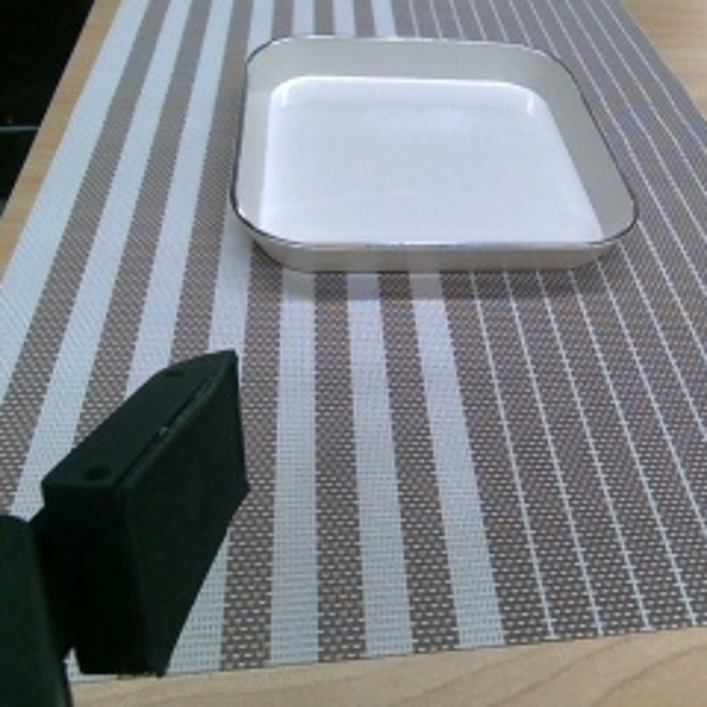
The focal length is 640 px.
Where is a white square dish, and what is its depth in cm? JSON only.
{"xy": [425, 166], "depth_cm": 27.3}
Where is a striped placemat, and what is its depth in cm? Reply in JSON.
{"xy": [481, 410], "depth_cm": 19.8}
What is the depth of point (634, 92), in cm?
33.5
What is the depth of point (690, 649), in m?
0.16
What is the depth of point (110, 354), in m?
0.20
